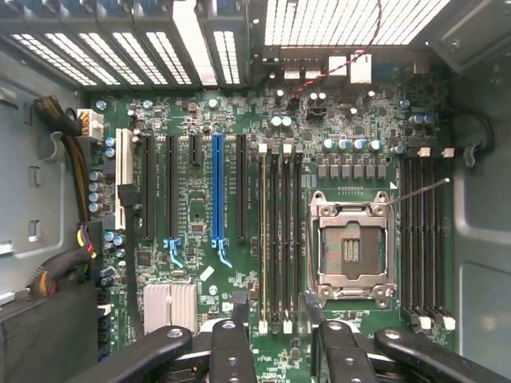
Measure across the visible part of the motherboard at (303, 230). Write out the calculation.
Actual span ≈ 30.7 cm
Edge pixels: (104, 243), (451, 222)
Apparent span = √((451 - 104)² + (243 - 222)²) = 348 px
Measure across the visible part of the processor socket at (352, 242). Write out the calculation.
Actual span ≈ 8.3 cm
Edge pixels: (351, 203), (354, 299)
Apparent span = √((354 - 351)² + (299 - 203)²) = 96 px
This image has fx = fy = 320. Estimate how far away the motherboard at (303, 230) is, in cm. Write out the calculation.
Distance = focal length · actual span / apparent span = 320 · 30.7 / 348 = 28.2 cm
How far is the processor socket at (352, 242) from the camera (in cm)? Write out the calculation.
Distance = focal length · actual span / apparent span = 320 · 8.3 / 96 = 27.7 cm
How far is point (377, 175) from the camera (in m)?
0.273
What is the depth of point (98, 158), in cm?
27.9
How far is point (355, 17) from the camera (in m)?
0.206
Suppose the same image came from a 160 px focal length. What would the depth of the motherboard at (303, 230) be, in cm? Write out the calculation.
Distance = focal length · actual span / apparent span = 160 · 30.7 / 348 = 14.1 cm
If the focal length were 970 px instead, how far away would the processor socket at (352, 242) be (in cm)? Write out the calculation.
Distance = focal length · actual span / apparent span = 970 · 8.3 / 96 = 83.9 cm
